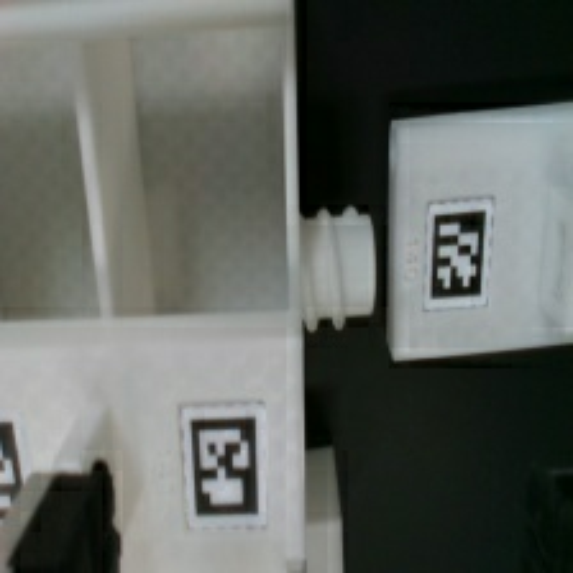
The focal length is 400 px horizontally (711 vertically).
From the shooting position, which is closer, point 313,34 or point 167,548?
point 167,548

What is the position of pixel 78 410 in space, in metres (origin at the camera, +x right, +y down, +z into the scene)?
(-0.065, 0.022, 0.123)

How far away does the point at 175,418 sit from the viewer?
0.124m

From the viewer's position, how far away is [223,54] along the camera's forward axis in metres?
0.157

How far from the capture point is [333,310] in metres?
0.135

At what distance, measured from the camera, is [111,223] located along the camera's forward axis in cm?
13.3

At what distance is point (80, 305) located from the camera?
0.176 metres

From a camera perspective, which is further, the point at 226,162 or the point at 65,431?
the point at 226,162

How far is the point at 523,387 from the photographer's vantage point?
187mm

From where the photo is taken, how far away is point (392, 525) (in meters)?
0.200

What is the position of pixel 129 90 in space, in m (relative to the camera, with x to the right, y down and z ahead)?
(-0.061, -0.041, 0.154)

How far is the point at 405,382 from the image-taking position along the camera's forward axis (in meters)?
0.185

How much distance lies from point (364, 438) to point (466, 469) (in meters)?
0.051

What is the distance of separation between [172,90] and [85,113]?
0.142 ft

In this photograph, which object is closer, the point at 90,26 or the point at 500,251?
the point at 90,26

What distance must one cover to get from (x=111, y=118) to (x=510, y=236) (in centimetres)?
15.0

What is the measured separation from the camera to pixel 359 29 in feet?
0.514

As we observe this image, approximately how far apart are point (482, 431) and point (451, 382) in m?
0.022

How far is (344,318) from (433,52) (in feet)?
0.234

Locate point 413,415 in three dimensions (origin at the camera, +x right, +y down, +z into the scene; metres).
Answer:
(0.057, 0.035, 0.189)

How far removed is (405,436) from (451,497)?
0.102ft
